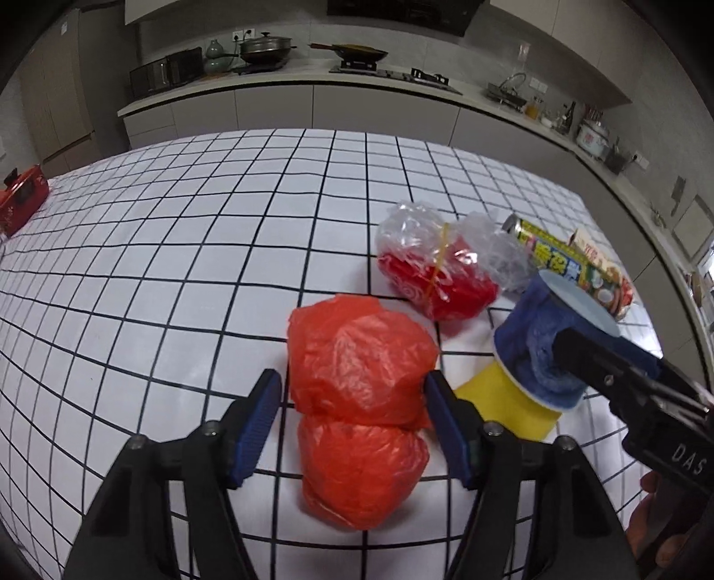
From where this photo was taken, how far away is the crumpled orange plastic bag located at (357, 402) in inches? -> 3.7 inches
camera to the spot at pixel (507, 147) longer than camera to the checked table located at (179, 268)? -> yes
Compare the depth of the spot at pixel (358, 375) and the kitchen counter located at (312, 73); which is closer to the camera? -> the spot at pixel (358, 375)
Which is nearer in depth, the spot at pixel (330, 350) or the spot at pixel (323, 108)? -> the spot at pixel (330, 350)
What's the depth of the spot at pixel (400, 287) in this frame in inches? -> 6.6 inches
Quick one: depth of the spot at pixel (372, 322) in inches? -> 4.4 inches
